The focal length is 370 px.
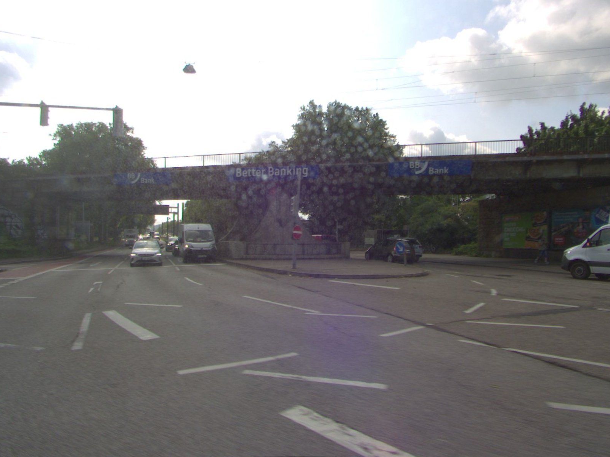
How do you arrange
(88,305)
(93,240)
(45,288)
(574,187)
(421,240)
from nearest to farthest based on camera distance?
(88,305) < (45,288) < (574,187) < (421,240) < (93,240)

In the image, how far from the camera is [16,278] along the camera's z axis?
14.2m

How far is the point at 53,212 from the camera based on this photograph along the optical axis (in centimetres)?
3299

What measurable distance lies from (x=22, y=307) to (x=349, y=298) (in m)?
7.57

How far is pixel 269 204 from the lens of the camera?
27.2 meters

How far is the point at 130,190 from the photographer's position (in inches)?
1362

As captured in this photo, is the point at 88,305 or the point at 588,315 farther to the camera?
the point at 88,305

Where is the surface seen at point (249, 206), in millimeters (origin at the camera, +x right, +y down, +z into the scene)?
(-4643, -1716, 31175)

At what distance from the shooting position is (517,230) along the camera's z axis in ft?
92.3

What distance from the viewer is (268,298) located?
377 inches

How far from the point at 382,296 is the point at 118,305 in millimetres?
6511

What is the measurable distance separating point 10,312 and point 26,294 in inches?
109

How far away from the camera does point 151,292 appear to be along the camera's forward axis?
34.7ft

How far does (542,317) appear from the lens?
283 inches

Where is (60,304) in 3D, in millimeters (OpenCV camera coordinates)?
(-5681, 1706, 8510)

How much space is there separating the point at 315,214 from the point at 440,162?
124 feet

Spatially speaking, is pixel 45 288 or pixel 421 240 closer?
pixel 45 288

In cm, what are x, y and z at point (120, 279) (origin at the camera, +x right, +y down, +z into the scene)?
(-704, 186, 1408)

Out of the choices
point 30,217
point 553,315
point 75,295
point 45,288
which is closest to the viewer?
point 553,315

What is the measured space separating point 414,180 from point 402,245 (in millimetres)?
4363

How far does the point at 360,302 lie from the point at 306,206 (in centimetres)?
5194

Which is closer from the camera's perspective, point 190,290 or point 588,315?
point 588,315

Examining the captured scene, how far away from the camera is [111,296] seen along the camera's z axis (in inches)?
390
